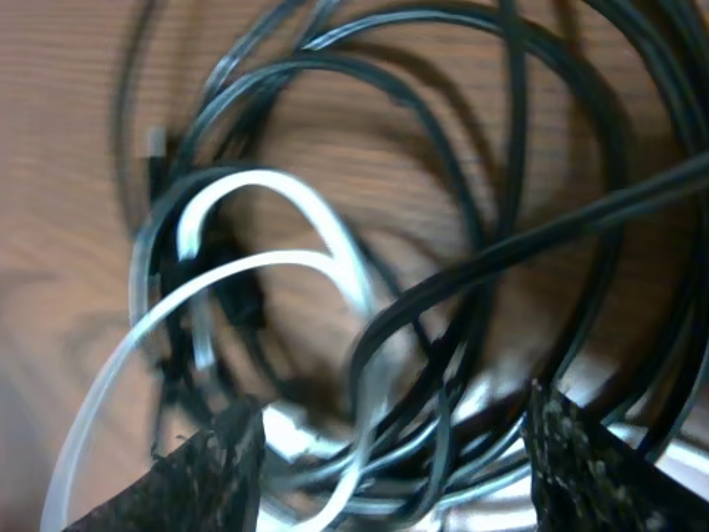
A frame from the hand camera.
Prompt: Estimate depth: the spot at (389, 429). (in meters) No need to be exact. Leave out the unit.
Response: 0.13

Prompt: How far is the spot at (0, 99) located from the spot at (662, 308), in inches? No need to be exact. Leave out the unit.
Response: 12

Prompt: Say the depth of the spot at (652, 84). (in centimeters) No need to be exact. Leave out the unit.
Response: 10

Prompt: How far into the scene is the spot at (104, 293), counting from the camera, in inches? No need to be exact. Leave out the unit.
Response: 9

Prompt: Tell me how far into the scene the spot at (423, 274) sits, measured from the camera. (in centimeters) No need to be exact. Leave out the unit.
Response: 13

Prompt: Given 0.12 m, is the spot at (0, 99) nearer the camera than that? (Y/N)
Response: N

